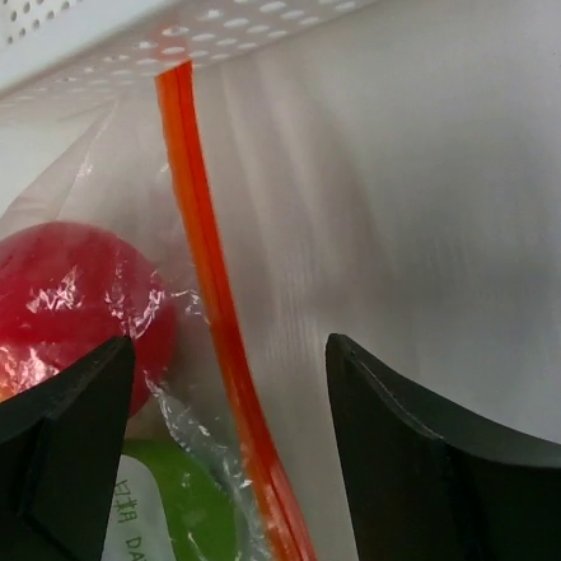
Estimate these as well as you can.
Operator: Suppose you drive the end effector forward by 2 cm. Would you still come up short of the orange-red zip strip located at (x=183, y=124)? (Y/N)
Robot: Y
Operator: How far are the fingers' ends from the red fruit located at (x=61, y=286)? Give it in cm. A rough figure will do.
Robot: ~5 cm
Operator: In this wrist-cam shot, is the orange-red zip strip located at (x=183, y=124) on the left or the right side of the fingers?
Robot: left
